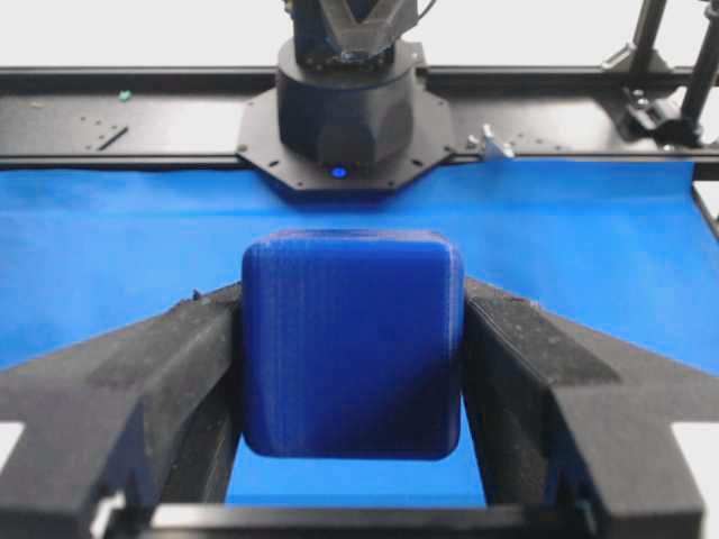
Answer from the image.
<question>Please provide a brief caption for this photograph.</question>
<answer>Robot workspace viewed from a gripper camera</answer>
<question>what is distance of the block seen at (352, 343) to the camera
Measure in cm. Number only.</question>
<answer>13.6</answer>
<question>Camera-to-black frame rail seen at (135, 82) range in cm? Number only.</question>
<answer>76.9</answer>
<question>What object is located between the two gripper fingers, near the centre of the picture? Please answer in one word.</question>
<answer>Block</answer>
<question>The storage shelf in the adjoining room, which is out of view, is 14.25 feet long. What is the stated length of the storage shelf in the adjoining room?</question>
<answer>14.25 feet</answer>
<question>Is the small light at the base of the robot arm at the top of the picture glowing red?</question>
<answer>No, it is glowing blue.</answer>
